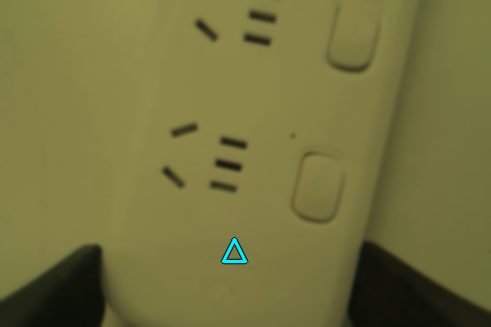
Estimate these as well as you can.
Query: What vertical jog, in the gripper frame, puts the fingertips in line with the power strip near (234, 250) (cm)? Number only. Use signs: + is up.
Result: 1.7
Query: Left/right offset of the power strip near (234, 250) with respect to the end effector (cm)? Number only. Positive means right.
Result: 0.1
